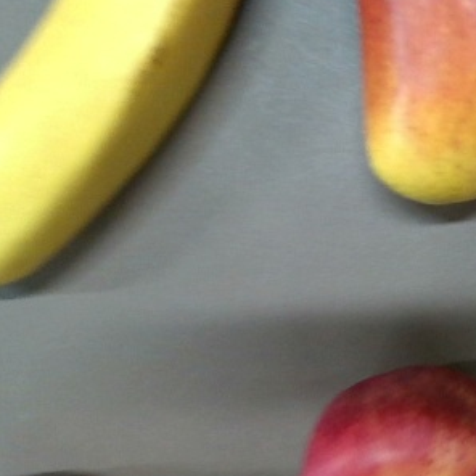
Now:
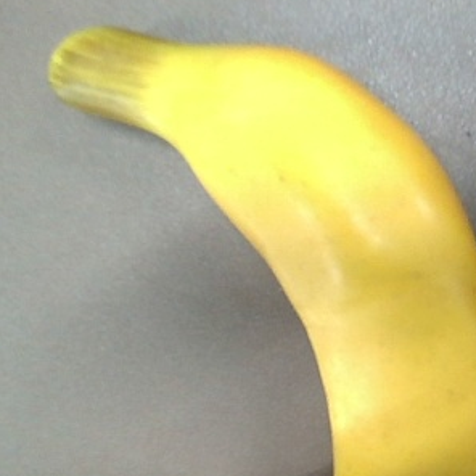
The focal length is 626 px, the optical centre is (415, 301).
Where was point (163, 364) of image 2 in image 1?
out of view
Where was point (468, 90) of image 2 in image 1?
out of view
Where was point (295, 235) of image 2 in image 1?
out of view
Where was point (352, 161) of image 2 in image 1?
out of view
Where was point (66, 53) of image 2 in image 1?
out of view
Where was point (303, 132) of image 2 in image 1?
out of view
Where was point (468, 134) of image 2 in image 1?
out of view
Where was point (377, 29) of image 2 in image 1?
out of view
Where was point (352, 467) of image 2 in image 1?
out of view
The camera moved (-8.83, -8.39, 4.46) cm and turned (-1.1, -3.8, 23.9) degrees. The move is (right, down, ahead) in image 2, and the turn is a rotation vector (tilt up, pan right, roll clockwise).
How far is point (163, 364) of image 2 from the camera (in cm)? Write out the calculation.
Match in image 1: out of view, so can't triangulate
Estimated depth ≈ 14.6 cm
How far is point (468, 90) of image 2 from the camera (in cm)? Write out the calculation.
Match in image 1: out of view, so can't triangulate
Estimated depth ≈ 13.5 cm
